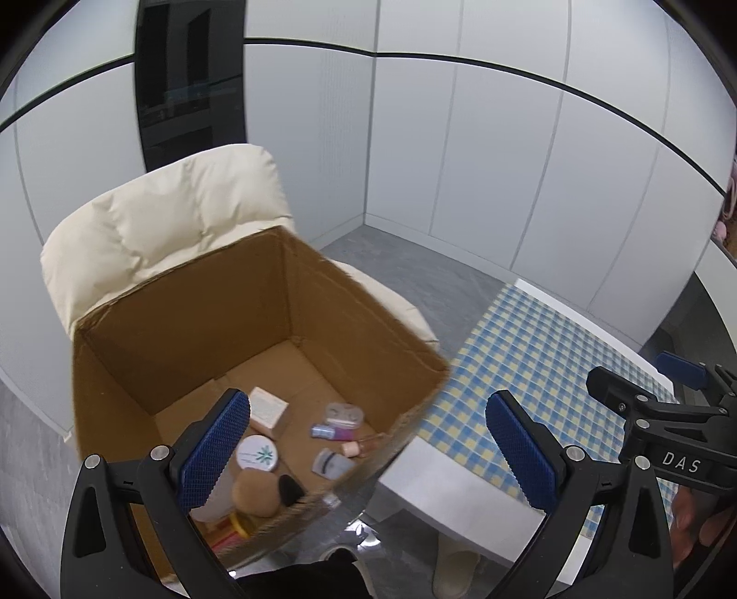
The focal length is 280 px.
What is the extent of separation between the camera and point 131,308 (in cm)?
23.7

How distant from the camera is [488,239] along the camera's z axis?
4.170 ft

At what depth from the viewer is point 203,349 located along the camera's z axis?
0.350 metres

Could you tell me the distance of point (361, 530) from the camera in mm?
572

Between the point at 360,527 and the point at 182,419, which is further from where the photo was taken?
the point at 360,527

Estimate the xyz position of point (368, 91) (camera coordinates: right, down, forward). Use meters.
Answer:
(0.011, -1.102, 1.097)

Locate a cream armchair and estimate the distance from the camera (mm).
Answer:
[160,217], 387 mm

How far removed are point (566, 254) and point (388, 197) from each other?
38.52 inches

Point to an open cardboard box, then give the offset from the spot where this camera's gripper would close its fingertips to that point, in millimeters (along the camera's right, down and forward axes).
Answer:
[368,318], offset (3, -28, 153)

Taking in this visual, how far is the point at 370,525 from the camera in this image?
0.583 m

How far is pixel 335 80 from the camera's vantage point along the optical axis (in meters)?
0.910

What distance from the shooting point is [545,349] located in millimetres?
445

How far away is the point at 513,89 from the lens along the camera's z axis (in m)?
0.767

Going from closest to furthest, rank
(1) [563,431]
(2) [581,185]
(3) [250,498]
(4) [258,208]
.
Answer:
(3) [250,498]
(1) [563,431]
(4) [258,208]
(2) [581,185]

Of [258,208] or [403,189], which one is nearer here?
[258,208]

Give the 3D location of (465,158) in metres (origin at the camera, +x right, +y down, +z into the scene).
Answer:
(0.454, -0.700, 1.098)

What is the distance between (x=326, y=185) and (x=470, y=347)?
1.108 meters

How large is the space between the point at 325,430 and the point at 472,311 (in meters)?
0.995

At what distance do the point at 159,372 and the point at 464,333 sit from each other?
3.390 feet
